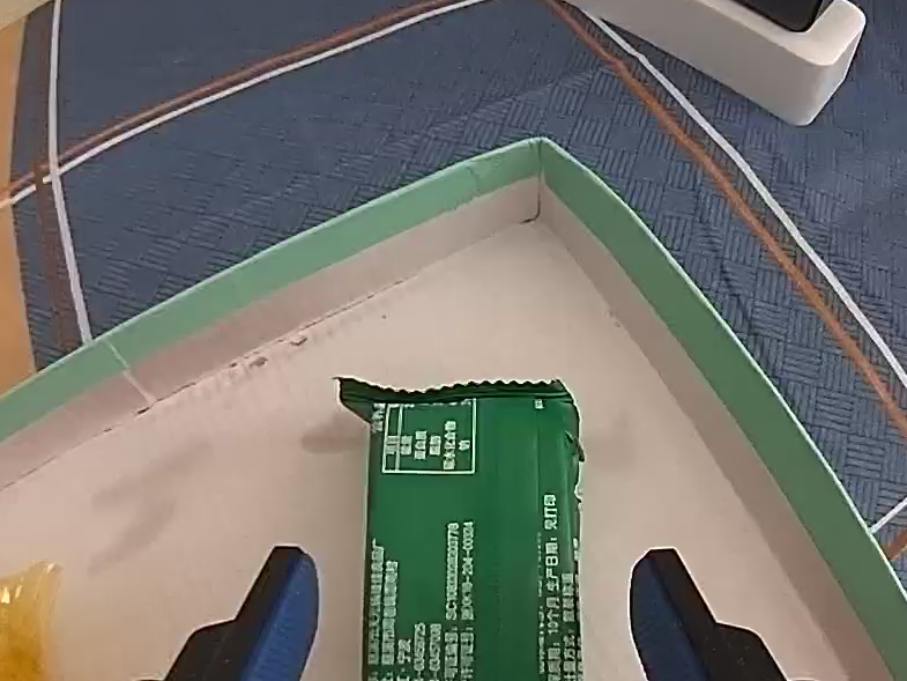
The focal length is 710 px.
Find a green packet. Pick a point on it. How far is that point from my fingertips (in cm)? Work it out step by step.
Where the fingertips would meet: at (472, 571), depth: about 12.9 cm
Green packet: at (469, 491), depth: about 13.5 cm
Forward = object depth - fingertip depth = 13.5 - 12.9 = 0.6 cm
Right of the fingertips: about -0.1 cm
Down from the fingertips: about -1.4 cm
Total distance = sqrt(forward^2 + right^2 + down^2) = sqrt(0.6^2 + (-0.1)^2 + (-1.4)^2) = 1.5 cm
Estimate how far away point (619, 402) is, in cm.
16.9
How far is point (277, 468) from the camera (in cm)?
16.8
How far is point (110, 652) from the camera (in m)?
0.150
